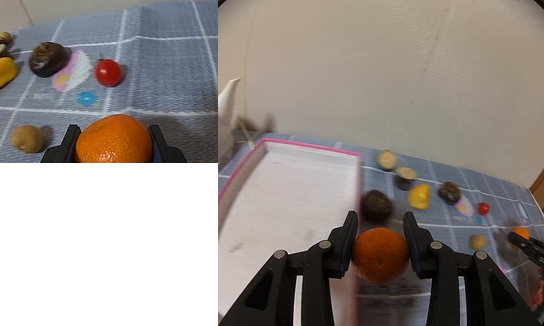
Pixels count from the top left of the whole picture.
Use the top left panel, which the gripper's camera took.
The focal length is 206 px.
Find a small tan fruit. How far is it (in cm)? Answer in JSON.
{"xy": [26, 138], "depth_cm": 15.6}
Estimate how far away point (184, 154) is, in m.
0.138
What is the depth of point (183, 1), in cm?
29.3
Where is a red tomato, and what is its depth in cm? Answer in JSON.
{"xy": [107, 72], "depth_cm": 19.3}
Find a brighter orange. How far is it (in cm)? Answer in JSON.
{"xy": [113, 150], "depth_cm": 8.7}
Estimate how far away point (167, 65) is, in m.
0.207
